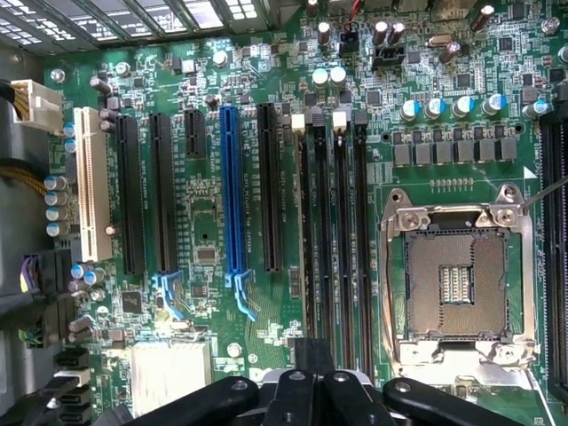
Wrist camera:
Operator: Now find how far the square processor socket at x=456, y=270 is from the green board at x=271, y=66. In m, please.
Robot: About 0.149 metres
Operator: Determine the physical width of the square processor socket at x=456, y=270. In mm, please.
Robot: About 49 millimetres
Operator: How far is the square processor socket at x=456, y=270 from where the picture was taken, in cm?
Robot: About 18.3 centimetres
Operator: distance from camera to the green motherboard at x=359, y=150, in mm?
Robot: About 184 millimetres
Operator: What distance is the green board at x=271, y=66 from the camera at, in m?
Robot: About 0.193 metres
